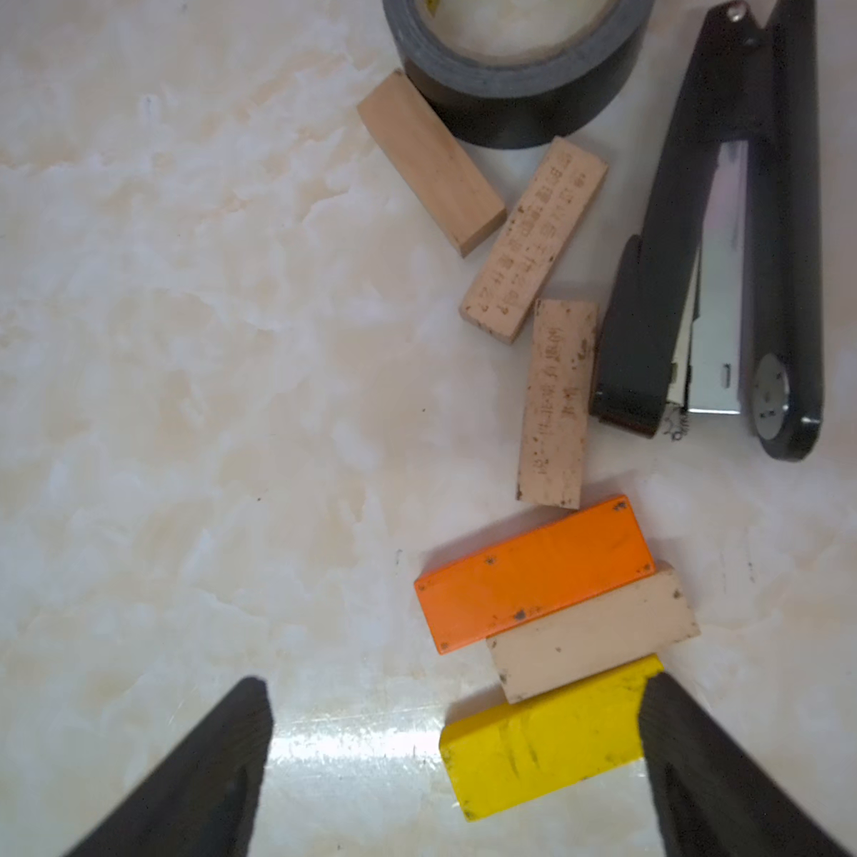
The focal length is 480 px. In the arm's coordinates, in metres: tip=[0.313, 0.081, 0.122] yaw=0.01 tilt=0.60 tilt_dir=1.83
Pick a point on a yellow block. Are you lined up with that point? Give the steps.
Yellow block: at (543, 749)
Going straight down, the gripper lands at: (489, 599)
Error right in the picture ≈ 0.020 m
Error up in the picture ≈ -0.051 m
Picture right, in the arm's axes = (cos(yaw), sin(yaw)) = (cos(0.01), sin(0.01)) = (1.000, 0.010)
Picture up, in the arm's axes = (-sin(yaw), cos(yaw)) = (-0.010, 1.000)
Move = error right × picture right + error up × picture up = 0.020 × (1.000, 0.010) + (-0.051) × (-0.010, 1.000) = (0.021, -0.051) m
Goal = tip + move = (0.313, 0.081) + (0.021, -0.051) = (0.334, 0.030) m
Length of the move = √(0.021² + (-0.051)²) = 0.055 m
Lined up (within 0.02 m)? 0.055 ≥ 0.02, so no
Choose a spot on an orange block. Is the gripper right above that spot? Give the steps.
Orange block: at (533, 574)
Going straight down, the gripper lands at: (489, 599)
Error right in the picture ≈ 0.017 m
Error up in the picture ≈ 0.009 m
Picture right, in the arm's axes = (cos(yaw), sin(yaw)) = (cos(0.01), sin(0.01)) = (1.000, 0.010)
Picture up, in the arm's axes = (-sin(yaw), cos(yaw)) = (-0.010, 1.000)
Move = error right × picture right + error up × picture up = 0.017 × (1.000, 0.010) + 0.009 × (-0.010, 1.000) = (0.017, 0.009) m
Goal = tip + move = (0.313, 0.081) + (0.017, 0.009) = (0.330, 0.090) m
Length of the move = √(0.017² + 0.009²) = 0.019 m
Lined up (within 0.02 m)? 0.019 < 0.02, so yes
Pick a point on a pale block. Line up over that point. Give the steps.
Pale block: at (593, 637)
Going straight down, the gripper lands at: (489, 599)
Error right in the picture ≈ 0.039 m
Error up in the picture ≈ -0.011 m
Picture right, in the arm's axes = (cos(yaw), sin(yaw)) = (cos(0.01), sin(0.01)) = (1.000, 0.010)
Picture up, in the arm's axes = (-sin(yaw), cos(yaw)) = (-0.010, 1.000)
Move = error right × picture right + error up × picture up = 0.039 × (1.000, 0.010) + (-0.011) × (-0.010, 1.000) = (0.039, -0.011) m
Goal = tip + move = (0.313, 0.081) + (0.039, -0.011) = (0.352, 0.070) m
Length of the move = √(0.039² + (-0.011)²) = 0.041 m
Already lined up (within 0.02 m)? 0.041 ≥ 0.02, so no
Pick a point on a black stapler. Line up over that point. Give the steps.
Black stapler: at (729, 244)
Going straight down, the gripper lands at: (489, 599)
Error right in the picture ≈ 0.088 m
Error up in the picture ≈ 0.120 m
Picture right, in the arm's axes = (cos(yaw), sin(yaw)) = (cos(0.01), sin(0.01)) = (1.000, 0.010)
Picture up, in the arm's axes = (-sin(yaw), cos(yaw)) = (-0.010, 1.000)
Move = error right × picture right + error up × picture up = 0.088 × (1.000, 0.010) + 0.120 × (-0.010, 1.000) = (0.087, 0.121) m
Goal = tip + move = (0.313, 0.081) + (0.087, 0.121) = (0.400, 0.202) m
Length of the move = √(0.087² + 0.121²) = 0.149 m
Already lined up (within 0.02 m)? 0.149 ≥ 0.02, so no
